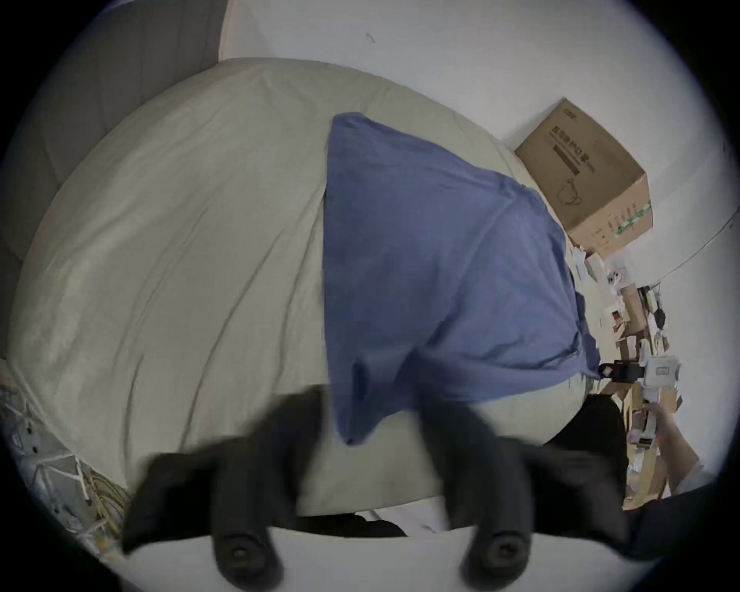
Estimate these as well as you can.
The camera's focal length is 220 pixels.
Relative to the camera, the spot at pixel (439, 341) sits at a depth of 8 in.
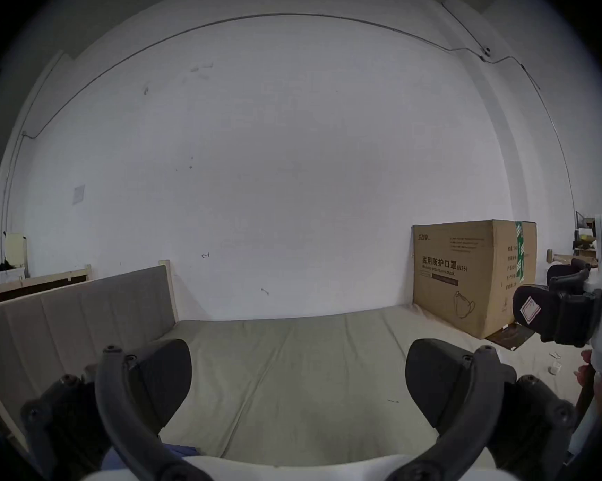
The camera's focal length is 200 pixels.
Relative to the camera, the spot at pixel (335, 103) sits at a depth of 42 in.
